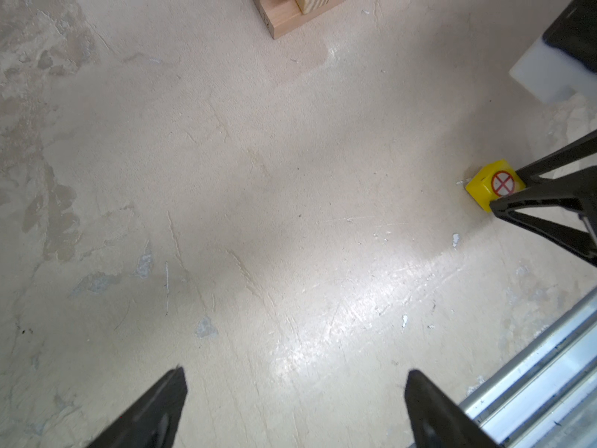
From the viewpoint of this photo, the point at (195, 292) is 21 centimeters away.
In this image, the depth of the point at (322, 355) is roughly 22 centimeters.
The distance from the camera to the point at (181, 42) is 21 centimeters.
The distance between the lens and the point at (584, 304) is 23 centimeters.
